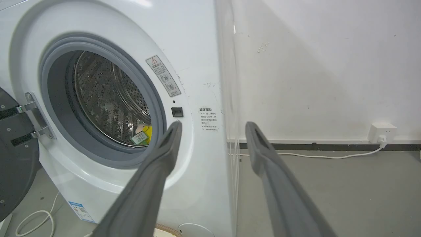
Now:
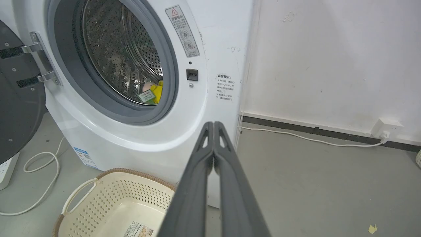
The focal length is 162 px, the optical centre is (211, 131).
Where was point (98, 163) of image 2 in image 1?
[94, 215]
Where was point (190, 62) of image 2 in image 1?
[173, 101]
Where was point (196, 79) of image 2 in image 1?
[181, 115]
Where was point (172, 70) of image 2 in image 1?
[158, 110]
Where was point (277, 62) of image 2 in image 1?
[260, 88]
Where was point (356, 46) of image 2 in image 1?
[329, 63]
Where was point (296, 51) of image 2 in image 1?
[276, 76]
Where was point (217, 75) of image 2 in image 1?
[200, 109]
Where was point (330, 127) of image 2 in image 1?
[326, 140]
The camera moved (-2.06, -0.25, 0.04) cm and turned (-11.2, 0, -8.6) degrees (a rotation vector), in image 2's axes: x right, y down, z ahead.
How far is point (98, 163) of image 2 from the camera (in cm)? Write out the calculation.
Same point in image 1: (94, 215)
Lens distortion: small
Without the rotation = (94, 215) rotated by (11.2, 0, 8.6) degrees = (94, 162)
Parallax in x = 94 - 98 = -4 px, too small to triangulate
Depth ≈ 60.3 cm
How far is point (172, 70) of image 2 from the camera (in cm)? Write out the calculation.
Same point in image 1: (158, 110)
Lens distortion: small
Without the rotation = (158, 110) rotated by (11.2, 0, 8.6) degrees = (162, 68)
Parallax in x = 162 - 172 = -10 px
Pixels from centre = 162 - 211 = -49 px
Depth = (focal length × move right - pixels from centre × move ahead) / parallax = (162 × (-2.06) - (-49) × 0.04) / (-10) = (-333.72 - (-1.96)) / (-10) = -331.76 / (-10) = 33.2 cm
